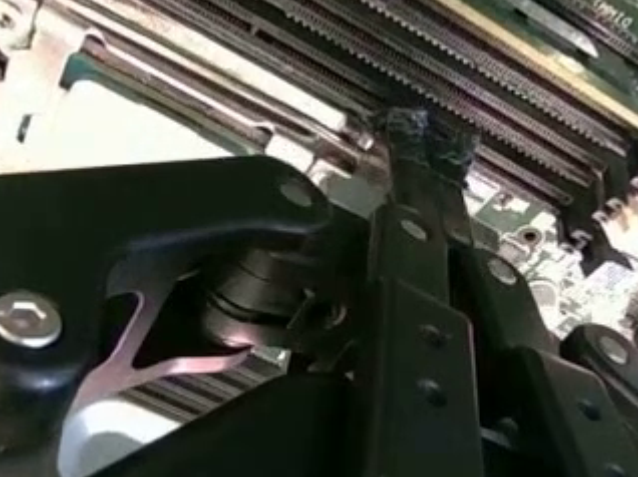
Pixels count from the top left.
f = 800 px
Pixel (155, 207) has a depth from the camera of 3.8 inches.
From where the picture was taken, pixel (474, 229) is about 6.5 inches away.
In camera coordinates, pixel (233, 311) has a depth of 4.4 inches.
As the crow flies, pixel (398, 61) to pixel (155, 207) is 2.5 inches.
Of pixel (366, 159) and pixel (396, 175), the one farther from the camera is pixel (366, 159).
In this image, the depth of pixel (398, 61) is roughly 5.7 inches.
